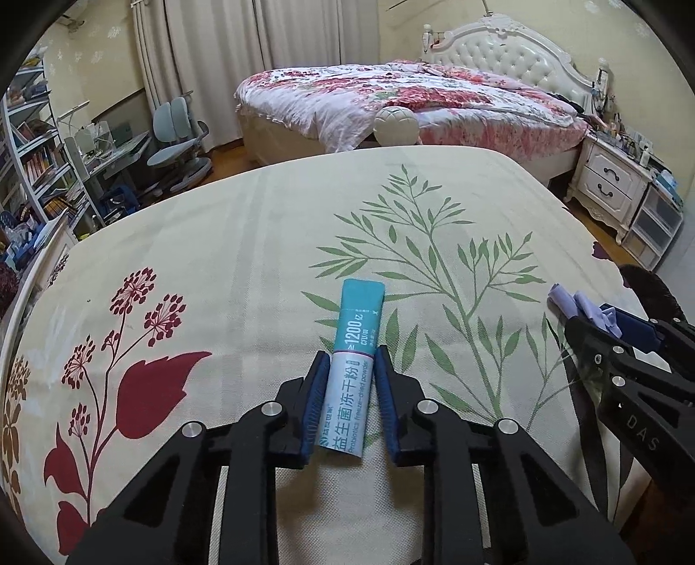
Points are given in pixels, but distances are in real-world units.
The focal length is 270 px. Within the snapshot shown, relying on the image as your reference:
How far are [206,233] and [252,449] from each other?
0.206 m

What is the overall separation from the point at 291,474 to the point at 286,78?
188.0 centimetres

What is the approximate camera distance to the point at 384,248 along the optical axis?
0.176 metres

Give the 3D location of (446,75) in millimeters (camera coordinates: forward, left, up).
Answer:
(1269, -657, 1459)

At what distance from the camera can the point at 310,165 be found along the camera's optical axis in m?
0.275

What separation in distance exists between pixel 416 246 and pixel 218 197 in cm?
21.6

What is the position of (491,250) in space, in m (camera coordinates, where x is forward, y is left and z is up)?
(0.171, -0.103, 0.030)

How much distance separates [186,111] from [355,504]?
244.9cm

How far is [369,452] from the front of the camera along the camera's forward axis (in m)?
0.098

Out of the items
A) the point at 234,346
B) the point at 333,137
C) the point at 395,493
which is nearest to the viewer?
the point at 395,493

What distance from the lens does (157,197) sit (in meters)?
1.686

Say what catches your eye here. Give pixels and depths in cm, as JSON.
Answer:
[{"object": "bedspread", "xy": [243, 244], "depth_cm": 19.3}, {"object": "sachet", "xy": [353, 378], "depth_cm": 11.1}]

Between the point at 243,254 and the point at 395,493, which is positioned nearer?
the point at 395,493

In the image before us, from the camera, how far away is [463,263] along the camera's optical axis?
16.4cm

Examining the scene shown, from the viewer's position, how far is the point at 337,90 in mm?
589

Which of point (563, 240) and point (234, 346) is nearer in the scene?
point (234, 346)

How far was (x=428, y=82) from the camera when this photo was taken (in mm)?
747

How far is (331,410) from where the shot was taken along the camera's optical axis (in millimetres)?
102
